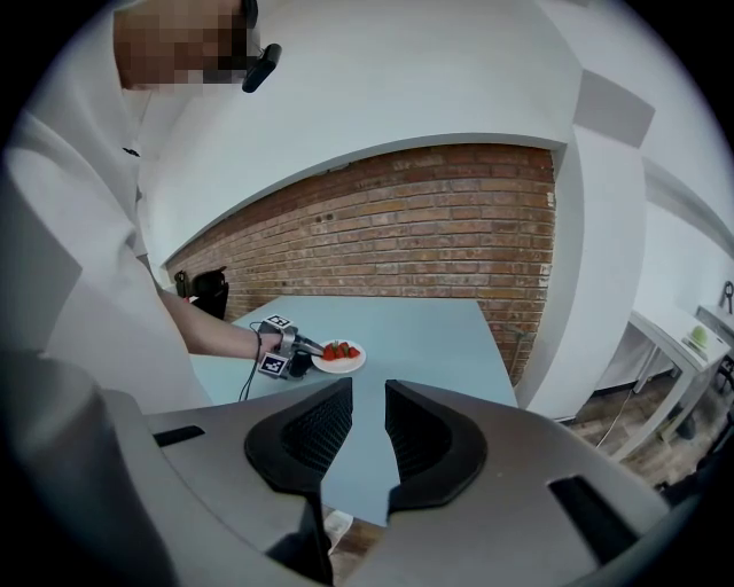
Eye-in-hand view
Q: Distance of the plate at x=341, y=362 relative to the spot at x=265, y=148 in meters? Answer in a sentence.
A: The vector from the spot at x=265, y=148 to the plate at x=341, y=362 has a length of 1.087 m.
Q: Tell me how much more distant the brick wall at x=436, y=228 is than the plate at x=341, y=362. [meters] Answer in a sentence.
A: Along the optical axis, the brick wall at x=436, y=228 is offset behind the plate at x=341, y=362 by 0.240 m.
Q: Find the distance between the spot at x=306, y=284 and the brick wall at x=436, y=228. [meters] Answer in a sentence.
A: In the real scene, the spot at x=306, y=284 and the brick wall at x=436, y=228 are separated by 0.801 m, point to point.
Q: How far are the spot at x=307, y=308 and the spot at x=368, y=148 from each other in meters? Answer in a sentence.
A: The spot at x=307, y=308 and the spot at x=368, y=148 sit about 0.779 m from each other.
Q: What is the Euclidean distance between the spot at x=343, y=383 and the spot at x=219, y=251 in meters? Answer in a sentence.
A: Measured in 3D, the distance from the spot at x=343, y=383 to the spot at x=219, y=251 is 1.890 m.
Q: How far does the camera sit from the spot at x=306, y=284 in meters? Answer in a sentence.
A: The camera sees the spot at x=306, y=284 at a depth of 1.052 m.
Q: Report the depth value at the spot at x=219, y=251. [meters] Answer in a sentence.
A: From where the picture was taken, the spot at x=219, y=251 is about 1.306 m away.
